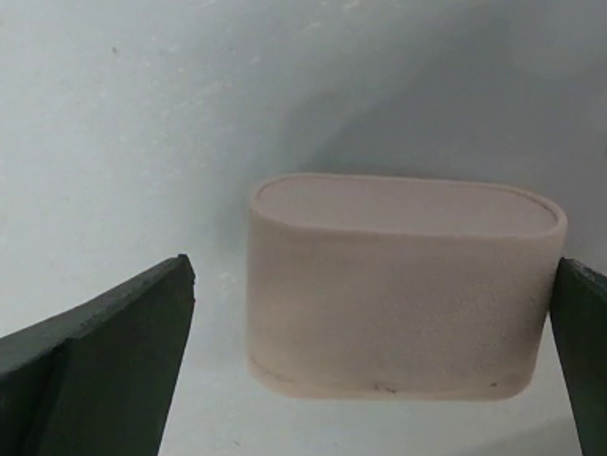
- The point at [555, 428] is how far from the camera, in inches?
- Around 7.0 inches
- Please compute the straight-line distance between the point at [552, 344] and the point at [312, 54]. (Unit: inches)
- Around 4.0 inches
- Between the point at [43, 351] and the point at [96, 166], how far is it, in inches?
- Around 3.3 inches
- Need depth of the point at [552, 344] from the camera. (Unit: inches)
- Around 6.6 inches
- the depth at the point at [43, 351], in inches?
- Around 3.7 inches
